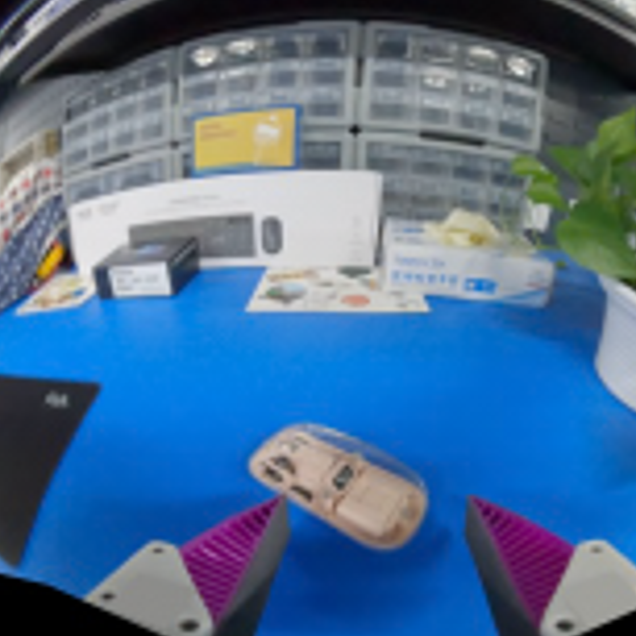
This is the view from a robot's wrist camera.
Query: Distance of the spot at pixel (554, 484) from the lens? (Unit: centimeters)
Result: Depth: 18.9 centimeters.
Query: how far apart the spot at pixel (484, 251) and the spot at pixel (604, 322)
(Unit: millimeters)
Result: Just about 173 millimeters.
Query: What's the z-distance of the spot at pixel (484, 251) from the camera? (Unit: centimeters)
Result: Roughly 41.0 centimeters.
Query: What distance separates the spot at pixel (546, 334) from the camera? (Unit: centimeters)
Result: Depth: 36.3 centimeters.
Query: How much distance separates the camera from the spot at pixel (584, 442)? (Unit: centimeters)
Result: Depth: 21.8 centimeters.
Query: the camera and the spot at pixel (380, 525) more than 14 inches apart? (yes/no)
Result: no
